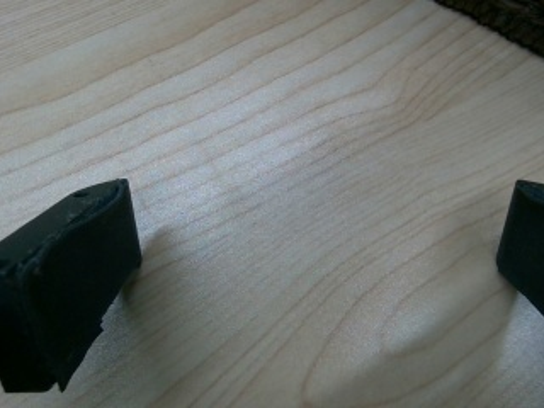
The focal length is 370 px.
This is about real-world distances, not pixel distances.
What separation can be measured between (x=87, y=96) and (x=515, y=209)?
12.3 cm

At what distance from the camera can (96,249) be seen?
70 millimetres

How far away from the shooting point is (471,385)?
84 millimetres

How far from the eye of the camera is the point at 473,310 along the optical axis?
0.090 meters

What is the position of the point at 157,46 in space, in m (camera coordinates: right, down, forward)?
(-0.038, -0.053, 0.126)

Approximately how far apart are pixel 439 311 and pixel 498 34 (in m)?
0.100

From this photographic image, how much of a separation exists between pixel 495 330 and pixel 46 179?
12.7 cm

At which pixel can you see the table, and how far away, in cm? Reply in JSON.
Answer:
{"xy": [289, 170], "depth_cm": 10.6}

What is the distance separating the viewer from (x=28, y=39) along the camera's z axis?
0.128 m

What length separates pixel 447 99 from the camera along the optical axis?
0.115m

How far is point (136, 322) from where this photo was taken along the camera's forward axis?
9.2 cm

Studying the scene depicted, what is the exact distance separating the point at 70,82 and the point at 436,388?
0.136 meters

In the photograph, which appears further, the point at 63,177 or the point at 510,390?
the point at 63,177

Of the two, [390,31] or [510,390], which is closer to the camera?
[510,390]

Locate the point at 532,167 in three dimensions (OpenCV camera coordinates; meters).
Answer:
(0.078, -0.011, 0.105)

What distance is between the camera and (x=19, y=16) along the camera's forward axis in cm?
13.2

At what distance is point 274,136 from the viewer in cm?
11.1
